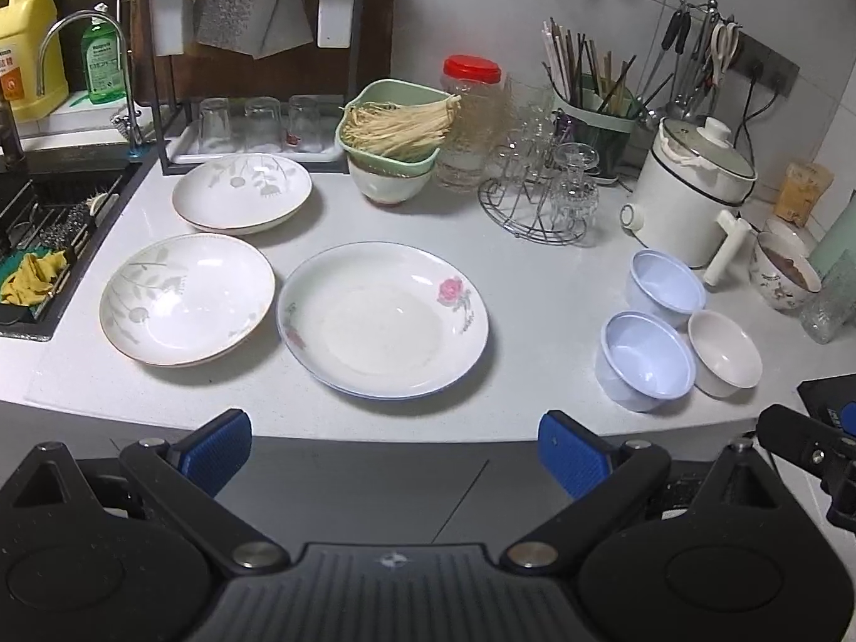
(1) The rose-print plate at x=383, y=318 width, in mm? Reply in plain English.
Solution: About 198 millimeters, judging by the image.
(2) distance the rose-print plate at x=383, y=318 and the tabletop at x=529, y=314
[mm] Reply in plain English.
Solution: Looks like 164 millimeters.
